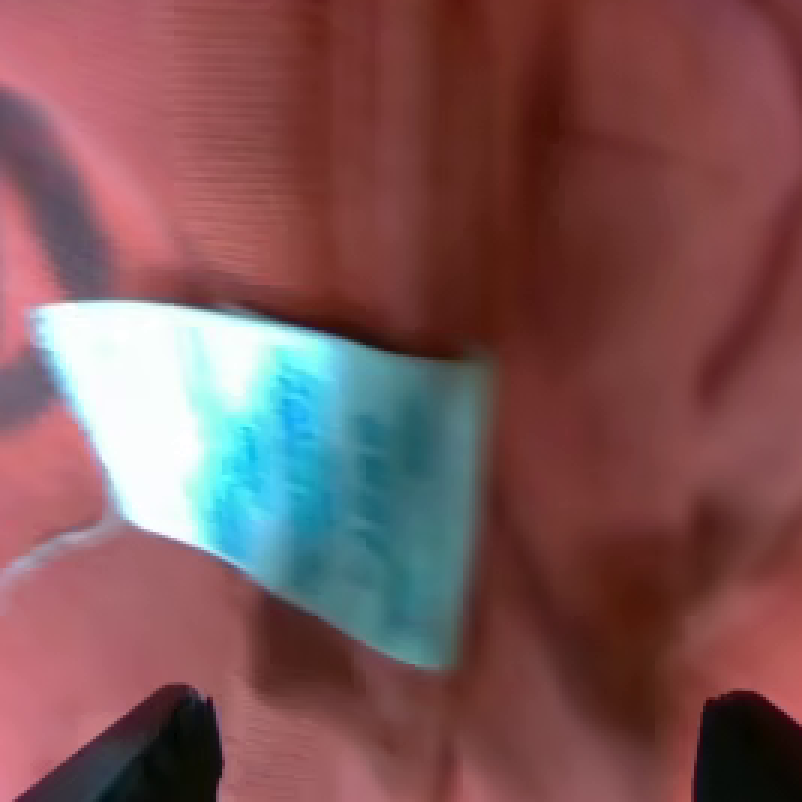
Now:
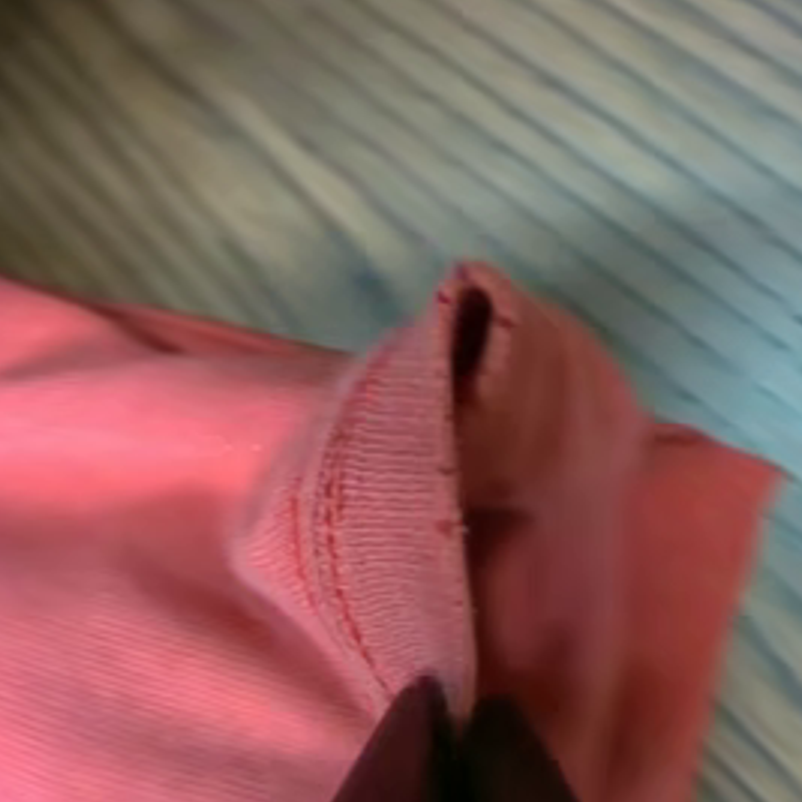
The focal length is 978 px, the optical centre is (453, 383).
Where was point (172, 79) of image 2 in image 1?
out of view
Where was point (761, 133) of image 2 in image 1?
out of view
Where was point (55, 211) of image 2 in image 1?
out of view
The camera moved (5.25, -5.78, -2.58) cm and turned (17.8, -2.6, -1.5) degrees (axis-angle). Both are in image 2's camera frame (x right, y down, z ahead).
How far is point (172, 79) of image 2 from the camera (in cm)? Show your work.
In image 1: out of view, so can't triangulate
Depth by eye ≈ 16.6 cm
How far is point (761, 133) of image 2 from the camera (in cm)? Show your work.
In image 1: out of view, so can't triangulate
Depth by eye ≈ 15.3 cm
